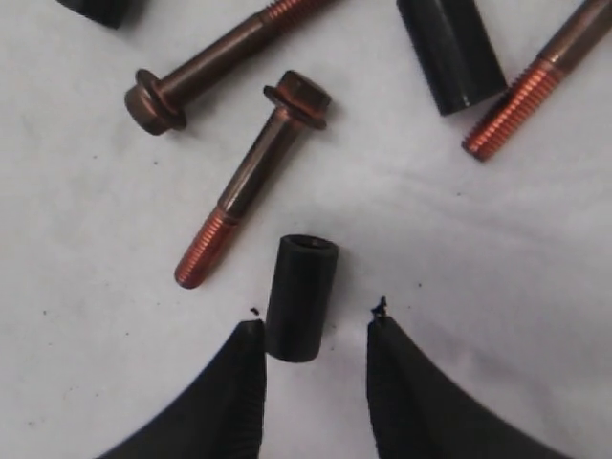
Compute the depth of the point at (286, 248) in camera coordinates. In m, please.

0.140 m.

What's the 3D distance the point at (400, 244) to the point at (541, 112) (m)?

0.057 m.

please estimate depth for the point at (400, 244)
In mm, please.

151 mm.

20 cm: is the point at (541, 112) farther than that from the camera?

No.

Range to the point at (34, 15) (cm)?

15.7 cm.

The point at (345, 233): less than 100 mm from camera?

No.

